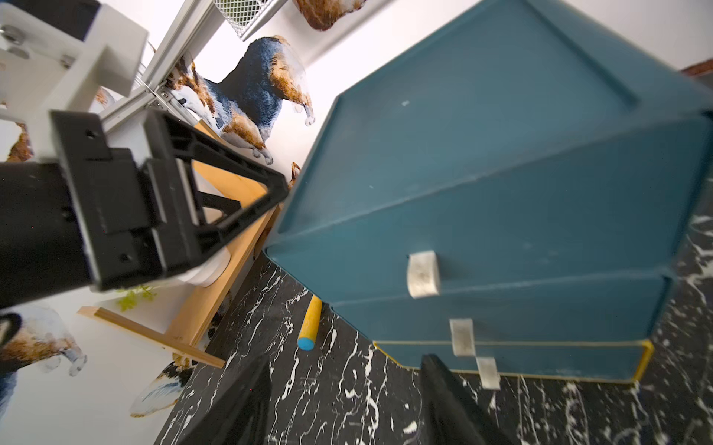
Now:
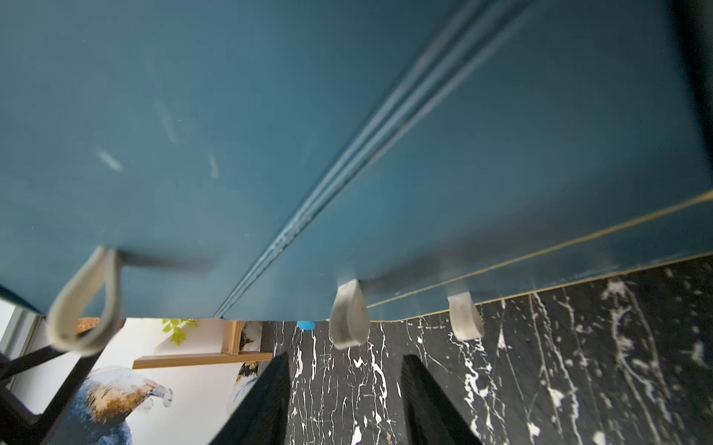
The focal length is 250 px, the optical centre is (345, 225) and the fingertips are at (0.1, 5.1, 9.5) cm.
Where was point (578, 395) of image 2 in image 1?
out of view
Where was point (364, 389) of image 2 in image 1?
[352, 418]
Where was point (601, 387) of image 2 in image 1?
[554, 443]
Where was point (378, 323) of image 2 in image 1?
[382, 365]
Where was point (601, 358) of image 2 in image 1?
[557, 426]
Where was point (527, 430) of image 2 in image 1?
out of view
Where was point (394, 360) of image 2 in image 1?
[392, 399]
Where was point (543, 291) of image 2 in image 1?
[528, 377]
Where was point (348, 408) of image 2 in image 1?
[326, 433]
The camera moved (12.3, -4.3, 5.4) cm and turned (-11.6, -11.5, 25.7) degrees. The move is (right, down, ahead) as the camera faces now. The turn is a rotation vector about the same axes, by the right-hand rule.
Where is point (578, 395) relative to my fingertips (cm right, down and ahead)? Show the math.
In image 1: out of view, so can't triangulate
Depth by eye: about 12.1 cm
Right of the camera: about 11.3 cm
Down from the camera: about 7.7 cm
Offset = (right, down, depth) - fingertips = (11.3, 7.7, 12.1) - (0.1, 5.1, 9.5) = (11.2, 2.6, 2.6) cm
Between the fingers? no
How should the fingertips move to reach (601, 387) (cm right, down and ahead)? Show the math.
In image 1: (554, 443)
Lens distortion: small, but non-square pixels can throw off triangulation
Depth by eye: about 11.6 cm
Right of the camera: about 11.9 cm
Down from the camera: about 7.0 cm
Offset = (right, down, depth) - fingertips = (11.9, 7.0, 11.6) - (0.1, 5.1, 9.5) = (11.8, 1.9, 2.1) cm
Between the fingers? no
